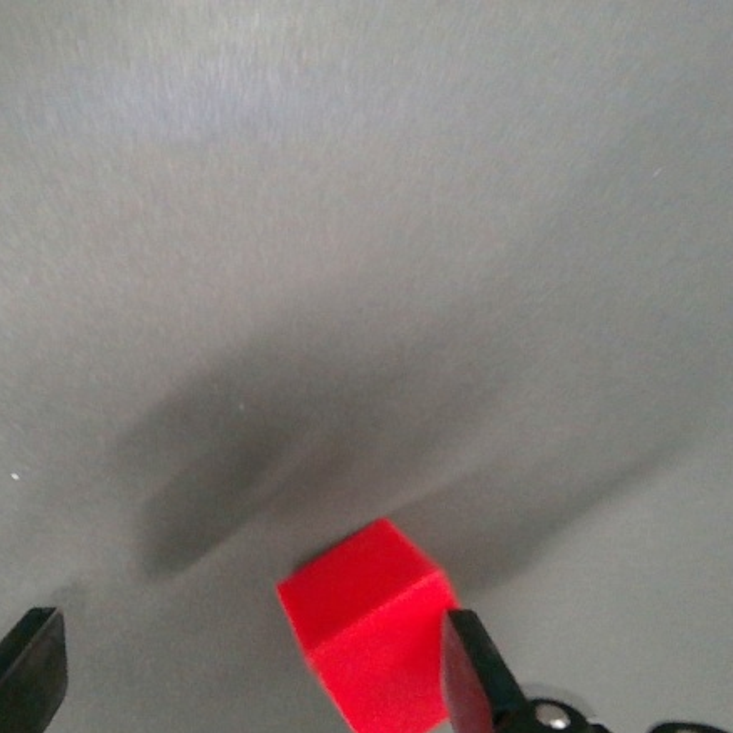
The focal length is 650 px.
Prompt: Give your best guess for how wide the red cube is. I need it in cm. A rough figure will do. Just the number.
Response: 3

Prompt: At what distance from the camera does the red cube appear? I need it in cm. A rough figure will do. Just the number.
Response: 14

